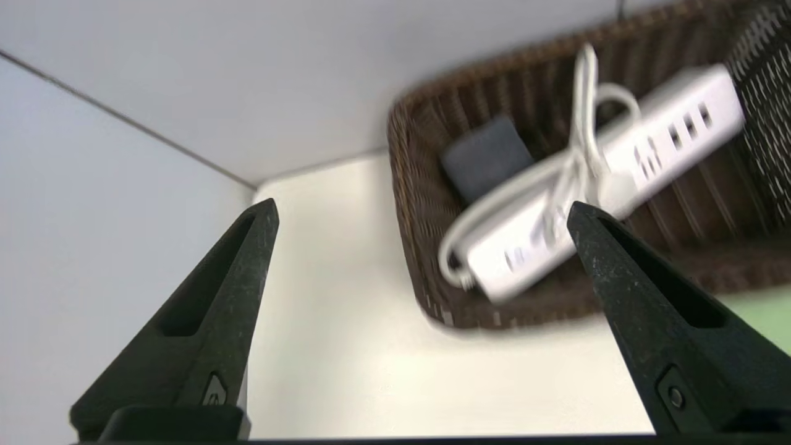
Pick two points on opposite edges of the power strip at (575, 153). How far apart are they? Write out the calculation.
Real size: about 25.3 cm
Opposite edges: (437, 258), (686, 70)
Apparent size = sqrt((686 - 437)^2 + (258 - 70)^2) = 312 px
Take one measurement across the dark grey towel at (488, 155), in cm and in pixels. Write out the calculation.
Real size: about 6.7 cm
Opposite edges: (450, 180), (519, 136)
Apparent size = sqrt((519 - 450)^2 + (180 - 136)^2) = 82 px
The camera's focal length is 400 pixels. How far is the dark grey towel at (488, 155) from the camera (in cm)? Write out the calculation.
Distance from the camera = focal length * real size / apparent size = 400 * 6.7 / 82 = 32.7 cm
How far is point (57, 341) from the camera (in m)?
0.270
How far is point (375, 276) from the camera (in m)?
0.411
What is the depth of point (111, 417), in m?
0.057
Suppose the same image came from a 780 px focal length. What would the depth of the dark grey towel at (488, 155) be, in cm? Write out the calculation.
Distance from the camera = focal length * real size / apparent size = 780 * 6.7 / 82 = 63.7 cm
